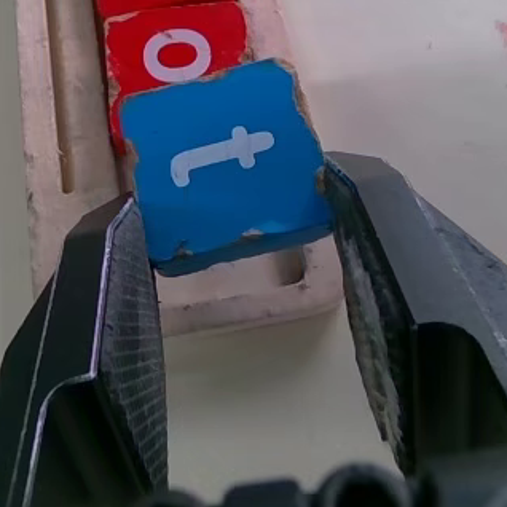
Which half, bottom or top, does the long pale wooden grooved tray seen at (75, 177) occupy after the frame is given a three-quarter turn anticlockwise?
Top.
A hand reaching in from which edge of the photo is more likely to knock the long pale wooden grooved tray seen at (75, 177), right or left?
Left.
